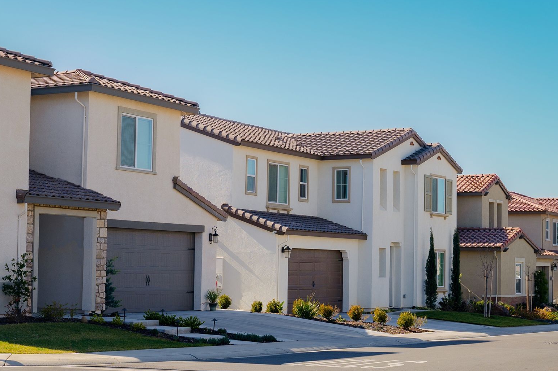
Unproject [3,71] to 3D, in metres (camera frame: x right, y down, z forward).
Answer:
(-6.81, -2.83, 19.15)

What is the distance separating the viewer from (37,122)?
2290cm

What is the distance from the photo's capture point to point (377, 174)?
31.8 metres

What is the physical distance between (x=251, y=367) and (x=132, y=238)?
10.1 metres

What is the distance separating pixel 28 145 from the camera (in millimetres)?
19638

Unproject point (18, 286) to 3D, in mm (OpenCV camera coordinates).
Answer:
(-6293, 2443, 18612)

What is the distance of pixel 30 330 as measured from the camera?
17133 millimetres

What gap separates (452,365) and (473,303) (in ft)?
66.5

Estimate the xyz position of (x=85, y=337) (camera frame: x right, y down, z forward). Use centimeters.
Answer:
(-428, 337, 1704)

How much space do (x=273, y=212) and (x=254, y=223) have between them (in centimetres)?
289

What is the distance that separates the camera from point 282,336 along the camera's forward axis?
2055cm

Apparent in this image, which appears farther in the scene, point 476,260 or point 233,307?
point 476,260

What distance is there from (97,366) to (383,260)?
1964cm

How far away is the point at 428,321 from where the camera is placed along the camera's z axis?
95.7 feet

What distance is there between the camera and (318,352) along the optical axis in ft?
58.6

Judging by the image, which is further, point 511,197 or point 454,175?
point 511,197

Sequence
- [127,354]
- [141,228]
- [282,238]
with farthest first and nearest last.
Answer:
[282,238], [141,228], [127,354]

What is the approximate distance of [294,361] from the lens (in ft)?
51.3

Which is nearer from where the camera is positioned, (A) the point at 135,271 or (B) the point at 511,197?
(A) the point at 135,271

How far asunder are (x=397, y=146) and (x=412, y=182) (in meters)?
1.78

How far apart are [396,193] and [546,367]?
59.7 feet

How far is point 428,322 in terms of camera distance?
2861cm

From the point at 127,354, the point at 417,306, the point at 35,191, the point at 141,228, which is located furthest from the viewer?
the point at 417,306
